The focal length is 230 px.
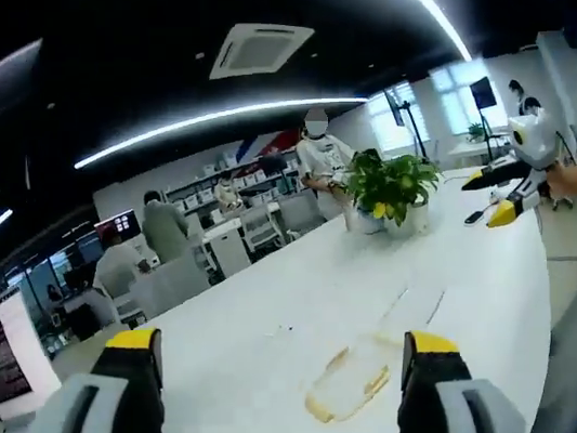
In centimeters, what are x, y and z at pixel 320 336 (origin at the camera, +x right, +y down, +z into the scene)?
(7.6, 27.5, 47.3)

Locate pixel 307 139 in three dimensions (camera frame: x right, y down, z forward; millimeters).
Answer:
(160, -635, 1795)

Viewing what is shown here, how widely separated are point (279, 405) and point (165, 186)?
19.180 ft

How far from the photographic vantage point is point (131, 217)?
2789 millimetres

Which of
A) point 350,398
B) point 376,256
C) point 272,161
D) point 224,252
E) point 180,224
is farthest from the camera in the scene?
point 272,161

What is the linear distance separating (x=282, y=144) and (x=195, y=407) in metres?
6.83

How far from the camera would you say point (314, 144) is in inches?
70.52

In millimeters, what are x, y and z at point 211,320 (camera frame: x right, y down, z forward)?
(-271, 367, 714)

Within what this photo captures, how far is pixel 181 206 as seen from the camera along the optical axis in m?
5.15

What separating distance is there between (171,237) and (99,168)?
12.160 ft

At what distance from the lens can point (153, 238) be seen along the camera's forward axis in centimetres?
220.4

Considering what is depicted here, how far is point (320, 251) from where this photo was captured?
101.0 centimetres

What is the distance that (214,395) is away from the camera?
1.186ft

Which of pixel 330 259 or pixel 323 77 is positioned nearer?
pixel 330 259

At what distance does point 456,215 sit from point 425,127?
229.02 inches

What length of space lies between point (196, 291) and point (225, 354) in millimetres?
872

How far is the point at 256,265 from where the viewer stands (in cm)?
114.4

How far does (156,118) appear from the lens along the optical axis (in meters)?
3.07

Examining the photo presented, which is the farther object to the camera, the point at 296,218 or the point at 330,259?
the point at 296,218

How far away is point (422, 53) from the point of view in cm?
326.0

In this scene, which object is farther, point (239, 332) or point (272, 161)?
point (272, 161)

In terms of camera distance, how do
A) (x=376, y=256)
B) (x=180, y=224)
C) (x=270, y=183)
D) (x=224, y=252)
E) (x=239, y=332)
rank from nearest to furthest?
(x=239, y=332), (x=376, y=256), (x=180, y=224), (x=224, y=252), (x=270, y=183)

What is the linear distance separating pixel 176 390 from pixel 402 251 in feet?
2.61
